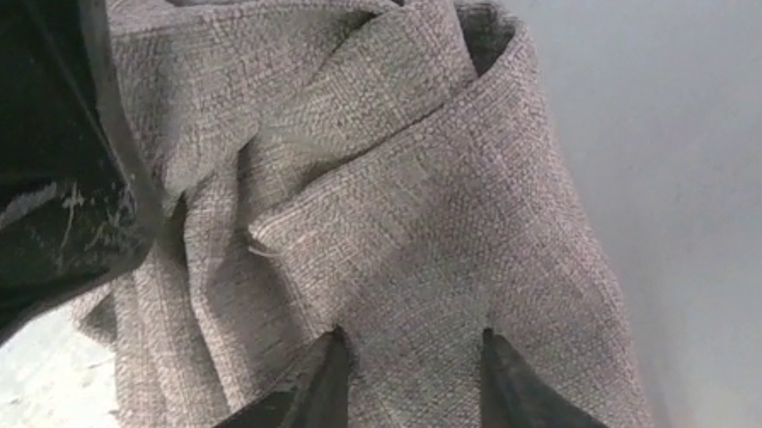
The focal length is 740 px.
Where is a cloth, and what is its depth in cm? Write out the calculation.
Location: (374, 214)
Opposite edges: (117, 370), (598, 252)
Span in the image = √((598 - 117)² + (370 - 252)²) = 495 px
True span ≈ 9.8 cm
Distance = focal length · true span / span in the image = 740 · 9.8 / 495 = 14.7 cm
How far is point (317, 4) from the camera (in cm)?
11.8
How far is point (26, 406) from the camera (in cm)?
16.5
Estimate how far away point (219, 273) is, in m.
0.138
